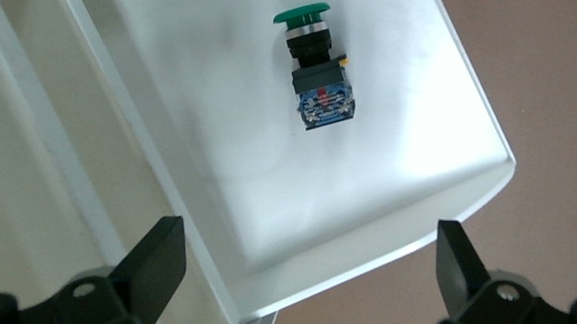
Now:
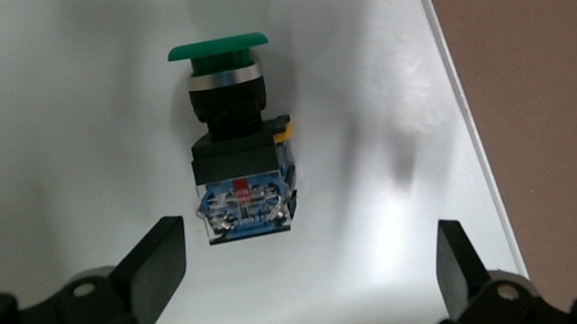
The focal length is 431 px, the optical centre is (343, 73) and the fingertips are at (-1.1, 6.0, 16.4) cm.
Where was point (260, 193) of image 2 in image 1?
[333, 96]
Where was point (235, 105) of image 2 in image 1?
[315, 45]
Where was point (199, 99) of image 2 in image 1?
[293, 43]
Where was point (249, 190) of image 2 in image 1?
[326, 95]
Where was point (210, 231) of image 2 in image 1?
[305, 122]
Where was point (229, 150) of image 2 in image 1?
[313, 72]
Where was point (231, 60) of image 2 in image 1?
[308, 18]
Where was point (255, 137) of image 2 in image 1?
[328, 63]
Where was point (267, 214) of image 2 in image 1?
[339, 109]
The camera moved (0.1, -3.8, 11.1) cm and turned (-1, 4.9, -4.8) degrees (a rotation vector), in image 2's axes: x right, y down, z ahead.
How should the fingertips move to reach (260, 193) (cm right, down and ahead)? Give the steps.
Same point in image 1: (333, 96)
Lens distortion: small
Corrected for the turn = (333, 96) rotated by (1, -4.9, 4.8) degrees = (294, 86)
Parallax in y = 86 − 193 = -107 px
Pixels from centre = 86 − 73 = 13 px
Depth = (focal length × move down − pixels from centre × move ahead) / parallax = (431 × (-3.8) − 13 × 11.1) / (-107) = (-1637.8 − 144.3) / (-107) = -1782.1 / (-107) = 16.7 cm
Right of the camera = (x − centre x) × depth / focal length = (260 − 343) × 16.7 / 431 = -3.2 cm
Down from the camera = (y − centre y) × depth / focal length = (193 − 73) × 16.7 / 431 = 4.6 cm
Offset = (right, down, depth) − fingertips = (-3.2, 4.6, 16.7) − (-1.1, 6.0, 16.4) = (-2.1, -1.4, 0.3) cm
Would closing now pinch that exact spot? maybe
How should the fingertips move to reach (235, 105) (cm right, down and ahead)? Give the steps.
Same point in image 1: (315, 45)
Lens distortion: small
Corrected for the turn = (315, 45) rotated by (1, -4.9, 4.8) degrees = (280, 33)
Parallax in y = 33 − 105 = -72 px
Pixels from centre = 33 − 73 = -40 px
Depth = (focal length × move down − pixels from centre × move ahead) / parallax = (431 × (-3.8) − (-40) × 11.1) / (-72) = (-1637.8 − (-444)) / (-72) = -1193.8 / (-72) = 16.6 cm
Right of the camera = (x − centre x) × depth / focal length = (235 − 343) × 16.6 / 431 = -4.2 cm
Down from the camera = (y − centre y) × depth / focal length = (105 − 73) × 16.6 / 431 = 1.2 cm
Offset = (right, down, depth) − fingertips = (-4.2, 1.2, 16.6) − (-1.1, 6.0, 16.4) = (-3.1, -4.8, 0.2) cm
Would closing now pinch that exact spot? no
